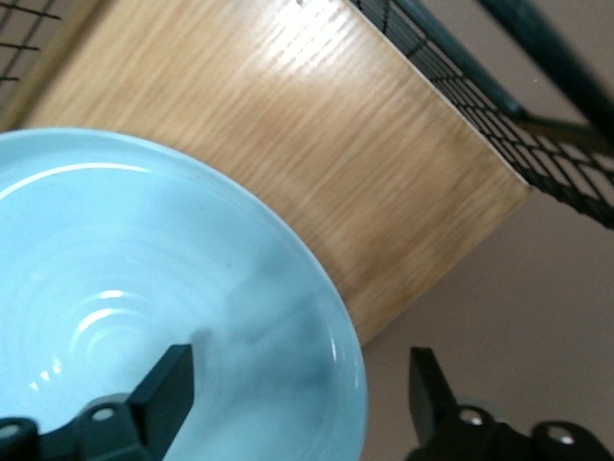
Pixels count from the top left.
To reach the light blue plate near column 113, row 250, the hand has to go left.
